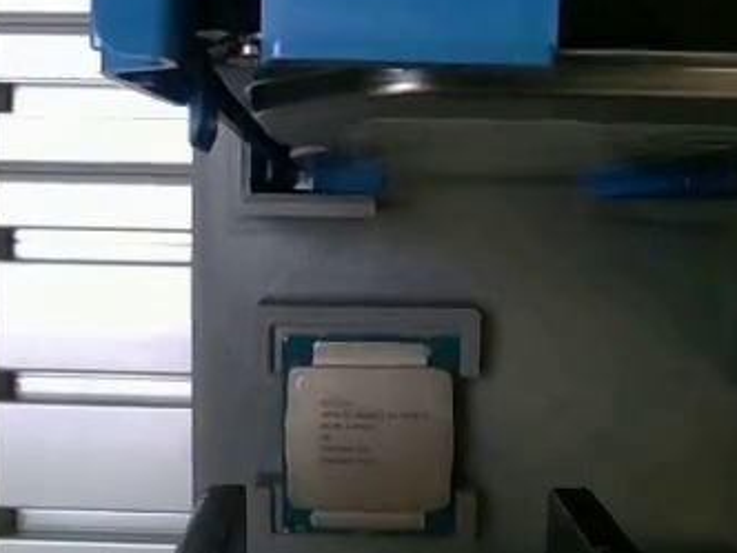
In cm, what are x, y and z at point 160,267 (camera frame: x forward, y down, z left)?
(23.2, -0.2, 5.6)

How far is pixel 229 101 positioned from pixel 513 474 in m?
0.156

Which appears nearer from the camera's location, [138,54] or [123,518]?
[138,54]

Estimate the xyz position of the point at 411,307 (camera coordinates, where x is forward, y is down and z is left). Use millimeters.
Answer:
(223, 8, -11)

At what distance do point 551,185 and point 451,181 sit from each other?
0.084 feet

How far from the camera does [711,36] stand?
7.9cm

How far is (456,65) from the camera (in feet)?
0.240

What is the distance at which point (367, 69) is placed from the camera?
0.269ft

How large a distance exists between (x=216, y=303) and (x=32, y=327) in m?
0.053

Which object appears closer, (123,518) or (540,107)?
(540,107)

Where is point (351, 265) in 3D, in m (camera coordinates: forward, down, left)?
(0.225, -0.003, 0.004)

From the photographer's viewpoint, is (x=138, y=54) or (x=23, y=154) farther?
(x=23, y=154)

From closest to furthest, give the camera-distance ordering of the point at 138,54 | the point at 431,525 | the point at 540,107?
1. the point at 138,54
2. the point at 540,107
3. the point at 431,525

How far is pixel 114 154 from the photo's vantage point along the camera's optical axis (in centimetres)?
22.9

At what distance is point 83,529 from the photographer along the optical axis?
0.789 ft

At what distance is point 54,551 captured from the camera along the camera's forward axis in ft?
0.785

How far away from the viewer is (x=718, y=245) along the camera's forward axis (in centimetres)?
22.8

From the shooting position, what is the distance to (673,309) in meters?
0.230

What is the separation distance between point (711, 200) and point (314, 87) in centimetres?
14.2

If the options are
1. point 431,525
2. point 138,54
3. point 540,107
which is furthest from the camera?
point 431,525

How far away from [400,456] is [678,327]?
0.262 ft

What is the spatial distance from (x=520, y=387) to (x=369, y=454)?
44mm

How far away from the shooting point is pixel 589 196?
22.7cm
